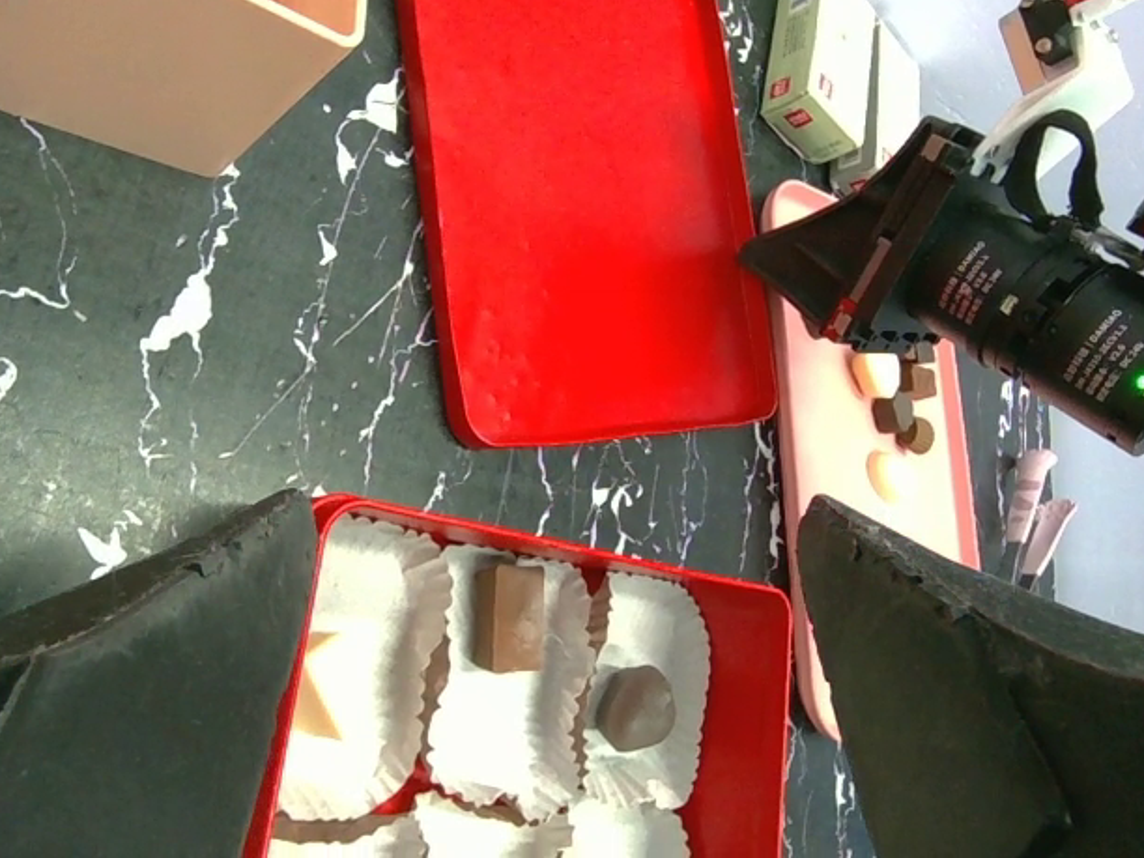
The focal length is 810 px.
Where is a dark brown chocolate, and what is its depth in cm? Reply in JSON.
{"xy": [507, 625], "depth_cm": 27.7}
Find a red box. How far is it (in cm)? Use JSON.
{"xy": [731, 815], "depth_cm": 30.6}
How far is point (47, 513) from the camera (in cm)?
20.6
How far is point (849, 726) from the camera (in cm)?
12.2
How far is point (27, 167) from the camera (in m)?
0.213
